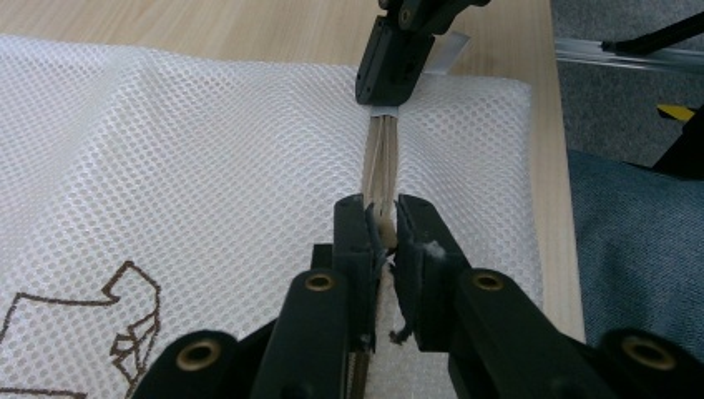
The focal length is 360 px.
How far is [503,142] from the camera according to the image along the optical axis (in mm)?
166

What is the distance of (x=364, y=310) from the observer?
77 millimetres

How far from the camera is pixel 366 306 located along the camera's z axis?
77mm

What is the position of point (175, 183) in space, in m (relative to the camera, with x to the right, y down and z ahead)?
(-0.081, -0.007, 0.164)

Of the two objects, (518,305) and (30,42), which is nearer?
(518,305)

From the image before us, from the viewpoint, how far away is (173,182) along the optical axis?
0.165m

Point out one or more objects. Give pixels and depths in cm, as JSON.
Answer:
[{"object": "zipper", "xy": [382, 157], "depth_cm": 16.5}, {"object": "brown printed logo", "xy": [125, 331], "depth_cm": 13.7}]

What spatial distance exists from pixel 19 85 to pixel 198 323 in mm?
173

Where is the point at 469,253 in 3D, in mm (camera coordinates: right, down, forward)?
(45, 21, 140)

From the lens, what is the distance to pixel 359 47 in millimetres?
211

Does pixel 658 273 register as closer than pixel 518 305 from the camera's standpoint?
No

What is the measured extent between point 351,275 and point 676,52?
52.61 inches

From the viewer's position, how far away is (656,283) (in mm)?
182

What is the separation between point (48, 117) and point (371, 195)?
0.173 meters

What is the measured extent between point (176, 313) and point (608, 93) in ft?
3.828

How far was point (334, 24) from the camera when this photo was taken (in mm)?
220

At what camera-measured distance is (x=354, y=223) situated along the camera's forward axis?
0.285 feet

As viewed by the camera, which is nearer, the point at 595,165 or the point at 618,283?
the point at 618,283
